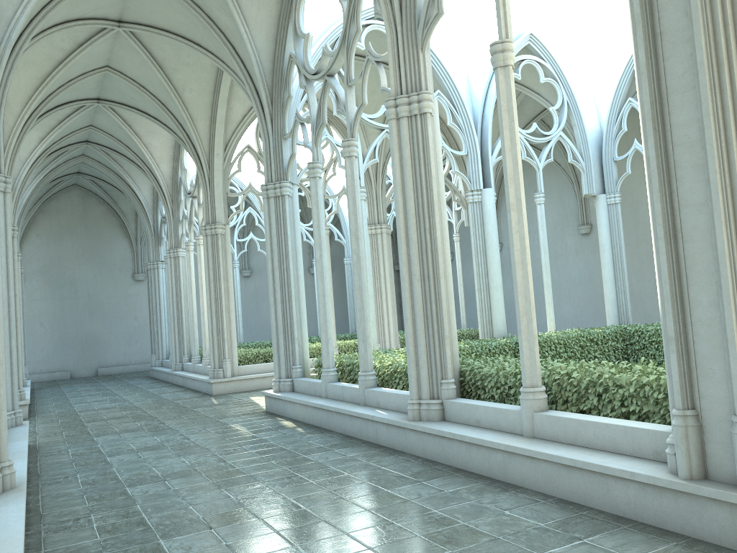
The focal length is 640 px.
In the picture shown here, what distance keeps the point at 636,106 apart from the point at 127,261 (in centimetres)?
2042

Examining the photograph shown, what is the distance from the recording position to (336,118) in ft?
57.2

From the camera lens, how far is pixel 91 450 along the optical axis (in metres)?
8.88

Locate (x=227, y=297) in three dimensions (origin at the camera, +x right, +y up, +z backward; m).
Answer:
(-3.42, -0.52, -15.52)

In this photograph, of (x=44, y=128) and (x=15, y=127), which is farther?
(x=44, y=128)

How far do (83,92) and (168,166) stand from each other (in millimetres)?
3800

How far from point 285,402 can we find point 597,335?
696 centimetres

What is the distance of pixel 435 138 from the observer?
753 cm

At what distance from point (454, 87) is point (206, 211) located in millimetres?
6602

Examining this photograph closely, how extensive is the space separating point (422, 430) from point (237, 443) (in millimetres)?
2943

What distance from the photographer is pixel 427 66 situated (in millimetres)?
7375

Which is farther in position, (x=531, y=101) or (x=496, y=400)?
(x=531, y=101)

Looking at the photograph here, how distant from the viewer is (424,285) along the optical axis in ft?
23.7

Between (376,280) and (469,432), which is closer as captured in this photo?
(469,432)

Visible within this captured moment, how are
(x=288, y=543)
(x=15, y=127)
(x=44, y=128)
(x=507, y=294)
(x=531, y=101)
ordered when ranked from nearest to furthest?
(x=288, y=543) < (x=15, y=127) < (x=44, y=128) < (x=531, y=101) < (x=507, y=294)

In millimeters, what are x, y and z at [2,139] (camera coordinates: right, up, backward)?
(-5520, 2068, -9628)

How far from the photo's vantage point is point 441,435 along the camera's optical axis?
6.50 m

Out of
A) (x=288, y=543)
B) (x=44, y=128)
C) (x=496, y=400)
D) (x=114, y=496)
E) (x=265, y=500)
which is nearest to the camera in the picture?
(x=288, y=543)

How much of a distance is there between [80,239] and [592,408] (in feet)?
80.1

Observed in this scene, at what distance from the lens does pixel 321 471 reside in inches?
260

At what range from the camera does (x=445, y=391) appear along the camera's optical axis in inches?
278

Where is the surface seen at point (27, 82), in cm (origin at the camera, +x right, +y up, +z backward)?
(-703, 400, -1317)

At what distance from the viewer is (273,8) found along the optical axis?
10.8 metres
